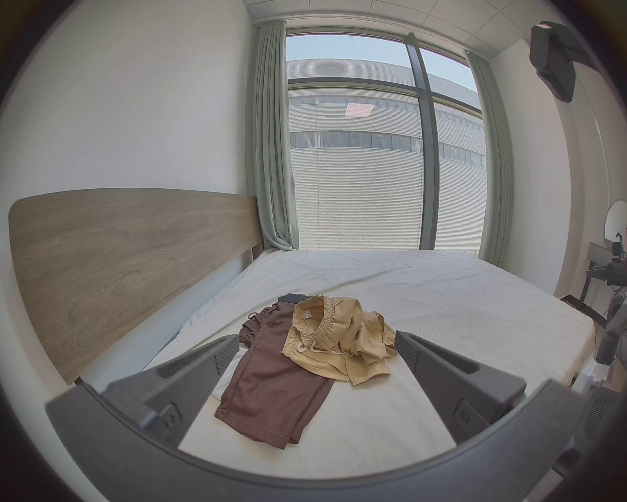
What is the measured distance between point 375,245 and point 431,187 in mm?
807

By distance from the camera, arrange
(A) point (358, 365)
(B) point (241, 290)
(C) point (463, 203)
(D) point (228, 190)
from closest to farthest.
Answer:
(A) point (358, 365) < (B) point (241, 290) < (D) point (228, 190) < (C) point (463, 203)

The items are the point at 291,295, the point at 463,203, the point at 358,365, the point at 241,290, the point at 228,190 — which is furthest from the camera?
the point at 463,203

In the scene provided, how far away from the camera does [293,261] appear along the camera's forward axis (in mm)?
1190

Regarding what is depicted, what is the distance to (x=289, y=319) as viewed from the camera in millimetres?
497

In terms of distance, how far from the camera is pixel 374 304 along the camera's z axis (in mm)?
655

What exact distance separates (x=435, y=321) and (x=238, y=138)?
5.378 feet

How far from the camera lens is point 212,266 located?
2.488 ft

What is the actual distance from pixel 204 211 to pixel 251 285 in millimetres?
433

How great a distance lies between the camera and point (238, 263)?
114.8 cm

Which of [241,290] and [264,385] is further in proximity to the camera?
[241,290]

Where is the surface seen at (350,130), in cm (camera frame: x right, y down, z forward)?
(35.6, -110.7, 134.1)

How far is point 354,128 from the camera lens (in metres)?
1.33

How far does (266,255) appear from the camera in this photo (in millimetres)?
1318

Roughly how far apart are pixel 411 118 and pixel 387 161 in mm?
590

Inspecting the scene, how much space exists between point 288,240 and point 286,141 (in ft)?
2.77

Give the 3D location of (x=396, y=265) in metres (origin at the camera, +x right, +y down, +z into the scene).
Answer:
(0.574, 0.100, 1.079)

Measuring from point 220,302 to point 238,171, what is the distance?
0.96 m

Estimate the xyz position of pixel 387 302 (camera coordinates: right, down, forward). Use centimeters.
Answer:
(31.7, 21.5, 66.2)

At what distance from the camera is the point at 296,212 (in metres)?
1.47

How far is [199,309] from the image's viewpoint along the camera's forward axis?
0.61 meters

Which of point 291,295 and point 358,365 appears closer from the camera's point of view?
point 358,365

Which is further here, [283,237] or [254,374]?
[283,237]
